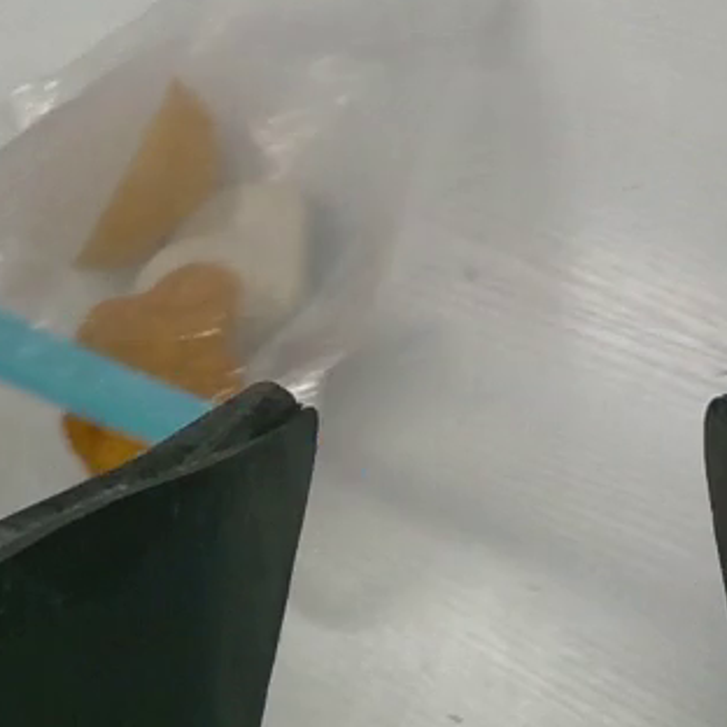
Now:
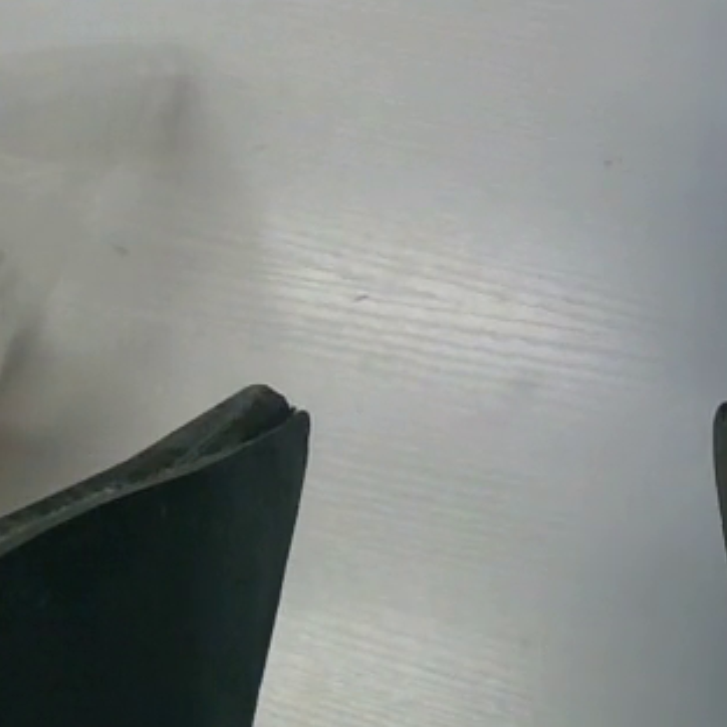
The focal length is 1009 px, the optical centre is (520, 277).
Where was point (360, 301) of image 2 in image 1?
[724, 376]
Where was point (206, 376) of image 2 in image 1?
[542, 425]
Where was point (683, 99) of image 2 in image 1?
out of view
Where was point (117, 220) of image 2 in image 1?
[472, 241]
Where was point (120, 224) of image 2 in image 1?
[473, 246]
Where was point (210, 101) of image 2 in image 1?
[589, 129]
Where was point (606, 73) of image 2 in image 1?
out of view
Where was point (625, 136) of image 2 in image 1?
out of view
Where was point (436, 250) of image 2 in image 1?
out of view
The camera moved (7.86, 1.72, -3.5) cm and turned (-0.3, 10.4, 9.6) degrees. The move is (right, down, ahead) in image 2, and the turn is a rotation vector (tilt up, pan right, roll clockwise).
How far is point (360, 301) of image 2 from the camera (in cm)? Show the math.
In image 1: (724, 376)
Lens distortion: small
With the camera's turn undone = (724, 376) rotated by (0.3, -10.4, -9.6) degrees = (552, 349)
Shift in x = 552 - 360 = 192 px
Pixels from centre = 552 - 520 = 32 px
Depth = (focal length * move right - pixels from centre * move ahead) / shift = (1009 * 7.86 - 32 * (-3.5)) / 192 = (7930.74 - (-112)) / 192 = 8042.74 / 192 = 41.9 cm
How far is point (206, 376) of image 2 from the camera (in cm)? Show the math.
In image 1: (542, 425)
Lens distortion: small
With the camera's turn undone = (542, 425) rotated by (0.3, -10.4, -9.6) degrees = (383, 431)
Shift in x = 383 - 206 = 177 px
Pixels from centre = 383 - 520 = -137 px
Depth = (focal length * move right - pixels from centre * move ahead) / shift = (1009 * 7.86 - (-137) * (-3.5)) / 177 = (7930.74 - 479.5) / 177 = 7451.24 / 177 = 42.1 cm
